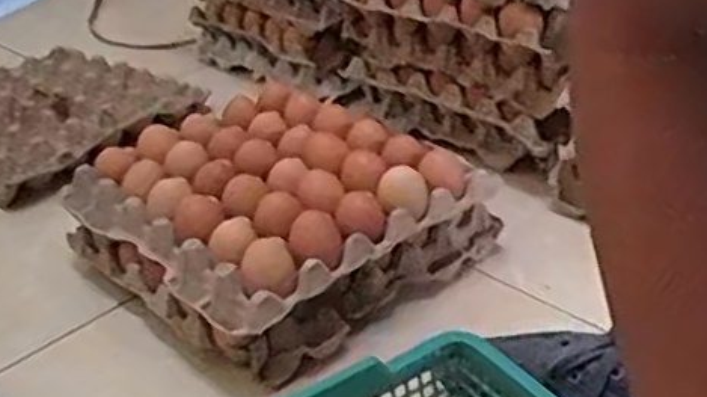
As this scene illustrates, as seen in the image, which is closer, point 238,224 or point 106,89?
point 238,224

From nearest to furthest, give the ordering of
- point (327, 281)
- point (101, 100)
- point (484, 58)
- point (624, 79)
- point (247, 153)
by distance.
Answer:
point (624, 79), point (327, 281), point (247, 153), point (484, 58), point (101, 100)

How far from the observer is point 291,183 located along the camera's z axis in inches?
28.93

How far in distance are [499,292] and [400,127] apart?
336 mm

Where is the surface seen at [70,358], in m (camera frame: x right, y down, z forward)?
(-0.238, 0.134, 0.703)

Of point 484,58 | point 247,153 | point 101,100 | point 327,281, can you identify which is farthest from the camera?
point 101,100

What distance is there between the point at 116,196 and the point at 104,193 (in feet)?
0.047

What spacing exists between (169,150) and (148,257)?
12.5 centimetres

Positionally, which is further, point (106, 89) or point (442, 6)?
point (106, 89)

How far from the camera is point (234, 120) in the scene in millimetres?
880

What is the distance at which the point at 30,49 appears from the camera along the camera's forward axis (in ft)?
5.252

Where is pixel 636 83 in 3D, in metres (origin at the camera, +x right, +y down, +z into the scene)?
(0.089, -0.036, 0.272)

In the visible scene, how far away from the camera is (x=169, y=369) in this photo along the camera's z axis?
2.293ft

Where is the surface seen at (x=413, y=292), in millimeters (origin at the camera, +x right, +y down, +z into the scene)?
(53, 83, 751)

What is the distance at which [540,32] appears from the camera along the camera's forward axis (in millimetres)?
828

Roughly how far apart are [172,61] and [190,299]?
0.678m

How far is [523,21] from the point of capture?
82.6 cm

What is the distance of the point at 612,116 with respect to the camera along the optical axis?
0.901ft

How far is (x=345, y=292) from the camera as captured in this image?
0.721 metres

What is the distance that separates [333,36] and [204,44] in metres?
0.298

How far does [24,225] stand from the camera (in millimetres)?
905

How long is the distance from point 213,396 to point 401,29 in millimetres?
474

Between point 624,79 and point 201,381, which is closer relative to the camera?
point 624,79
